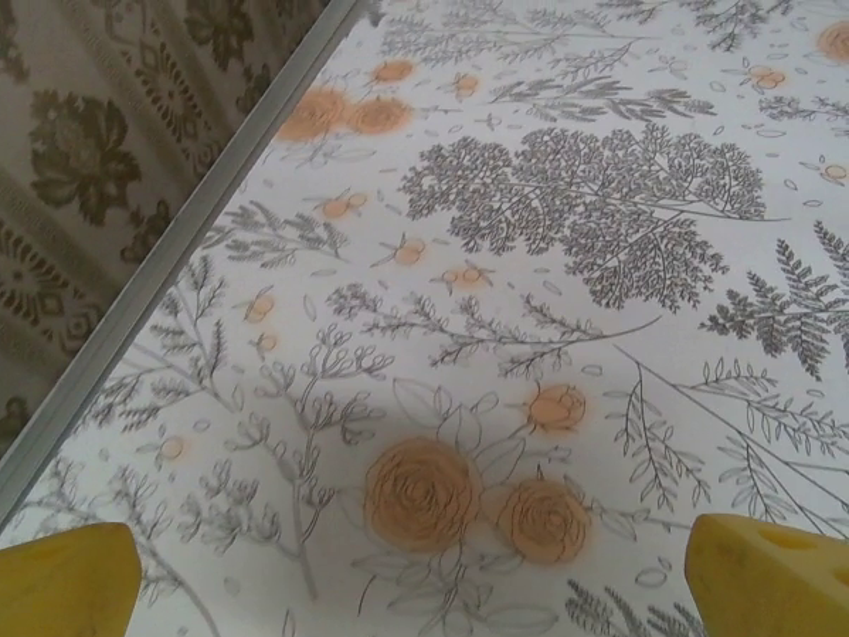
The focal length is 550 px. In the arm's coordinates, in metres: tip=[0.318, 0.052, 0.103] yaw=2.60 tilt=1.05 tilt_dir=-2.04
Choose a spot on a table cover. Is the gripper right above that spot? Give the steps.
Table cover: pixel (510, 318)
Where the gripper would land: (448, 615)
Offset right in the image ≈ 0.030 m
Offset up in the image ≈ 0.105 m
Image right, in the arm's axes = (cos(yaw), sin(yaw)) = (cos(2.60), sin(2.60)) = (-0.857, 0.516)
Image up, in the arm's axes = (-sin(yaw), cos(yaw)) = (-0.516, -0.857)
Move = offset right × image right + offset up × image up = 0.030 × (-0.857, 0.516) + 0.105 × (-0.516, -0.857) = (-0.080, -0.075) m
New position = tip + move = (0.318, 0.052) + (-0.080, -0.075) = (0.238, -0.023) m
Length of the move = √((-0.080)² + (-0.075)²) = 0.110 m
Lined up (within 0.02 m)? 0.110 ≥ 0.02, so no
